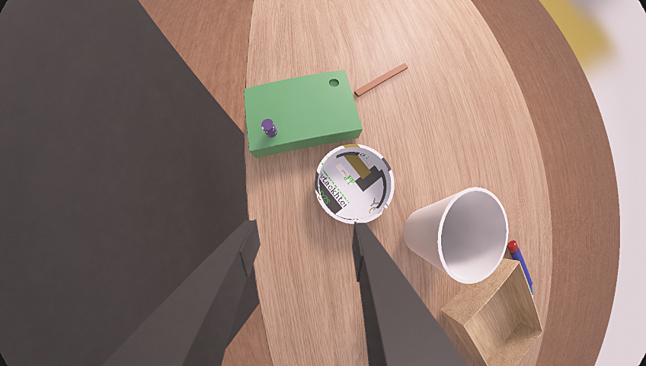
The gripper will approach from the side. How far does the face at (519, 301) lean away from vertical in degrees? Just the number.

0

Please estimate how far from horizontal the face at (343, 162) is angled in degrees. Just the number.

0

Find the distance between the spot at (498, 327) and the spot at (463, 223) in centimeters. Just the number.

23.4

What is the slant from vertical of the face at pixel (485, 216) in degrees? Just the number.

7

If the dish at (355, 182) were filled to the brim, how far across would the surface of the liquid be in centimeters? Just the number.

8.2

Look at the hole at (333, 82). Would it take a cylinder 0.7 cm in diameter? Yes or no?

Yes

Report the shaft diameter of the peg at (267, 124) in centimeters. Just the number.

1.3

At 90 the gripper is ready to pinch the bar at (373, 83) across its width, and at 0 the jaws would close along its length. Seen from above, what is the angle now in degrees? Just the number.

37

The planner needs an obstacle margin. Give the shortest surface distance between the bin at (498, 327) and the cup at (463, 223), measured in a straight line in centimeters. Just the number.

7.5

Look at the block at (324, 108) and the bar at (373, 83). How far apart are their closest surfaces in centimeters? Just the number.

1.1

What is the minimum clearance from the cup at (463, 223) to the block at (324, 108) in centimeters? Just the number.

11.5

